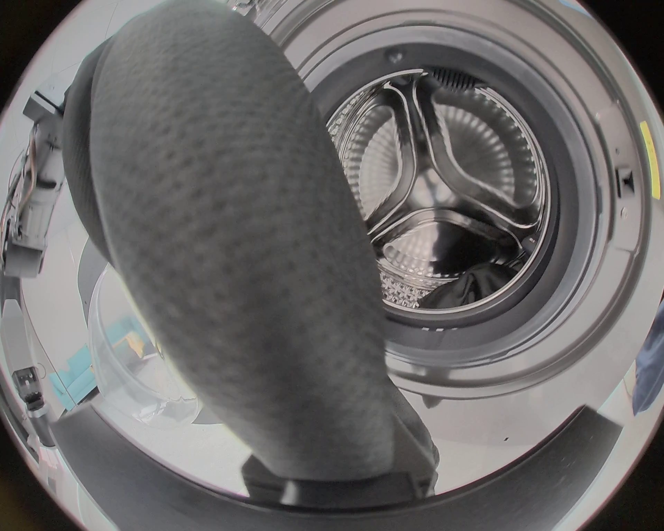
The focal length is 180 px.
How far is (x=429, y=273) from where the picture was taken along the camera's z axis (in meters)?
0.449

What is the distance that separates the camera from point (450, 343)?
0.177m

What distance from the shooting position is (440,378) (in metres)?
0.184

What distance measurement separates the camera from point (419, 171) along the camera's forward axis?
0.320 meters

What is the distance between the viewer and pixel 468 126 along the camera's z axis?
0.803 ft

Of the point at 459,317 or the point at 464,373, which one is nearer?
the point at 464,373

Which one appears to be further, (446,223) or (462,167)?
(446,223)

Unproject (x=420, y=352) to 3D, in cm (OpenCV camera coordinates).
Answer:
(10.6, 10.6, 18.9)

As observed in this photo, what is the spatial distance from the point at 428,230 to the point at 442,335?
0.268m

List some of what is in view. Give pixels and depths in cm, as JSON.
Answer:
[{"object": "drum", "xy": [450, 173], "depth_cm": 29.0}, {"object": "garment", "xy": [472, 289], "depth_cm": 24.1}]

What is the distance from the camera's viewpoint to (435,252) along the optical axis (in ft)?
1.356

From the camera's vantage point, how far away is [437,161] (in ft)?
0.960

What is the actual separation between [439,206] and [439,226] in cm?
4.8

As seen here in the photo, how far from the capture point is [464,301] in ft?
0.782

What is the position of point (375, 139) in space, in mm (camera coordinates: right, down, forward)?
(102, -299, 367)

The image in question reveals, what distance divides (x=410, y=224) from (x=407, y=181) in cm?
10.3
